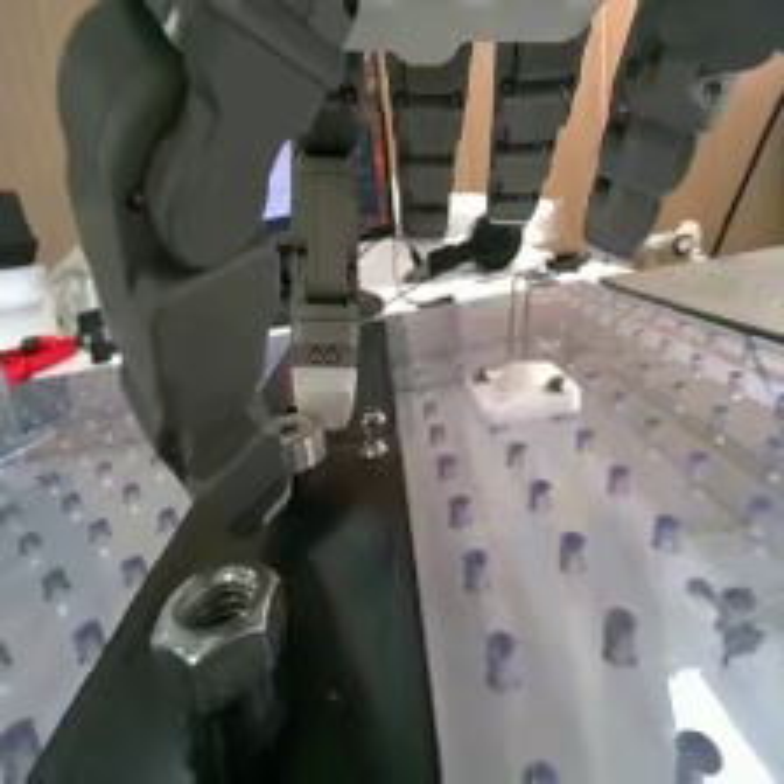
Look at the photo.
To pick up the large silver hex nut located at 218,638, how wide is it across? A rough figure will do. About 19 millimeters.
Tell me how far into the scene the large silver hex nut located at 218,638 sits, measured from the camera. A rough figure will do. About 71 millimeters.
